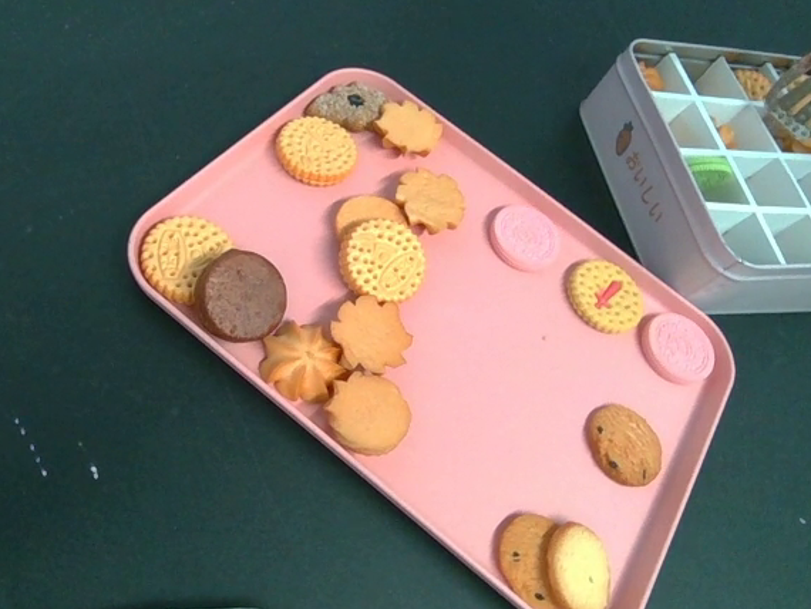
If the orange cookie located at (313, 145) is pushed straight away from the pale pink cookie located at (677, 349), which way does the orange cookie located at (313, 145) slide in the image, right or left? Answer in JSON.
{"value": "left"}
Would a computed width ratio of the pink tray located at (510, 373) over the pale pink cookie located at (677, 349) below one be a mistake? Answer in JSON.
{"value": "yes"}
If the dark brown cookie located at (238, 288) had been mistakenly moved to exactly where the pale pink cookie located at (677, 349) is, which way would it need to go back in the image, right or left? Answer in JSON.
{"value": "left"}
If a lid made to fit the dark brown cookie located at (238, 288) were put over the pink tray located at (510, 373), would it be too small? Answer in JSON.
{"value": "yes"}
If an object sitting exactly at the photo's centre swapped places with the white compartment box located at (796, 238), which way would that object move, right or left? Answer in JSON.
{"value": "right"}
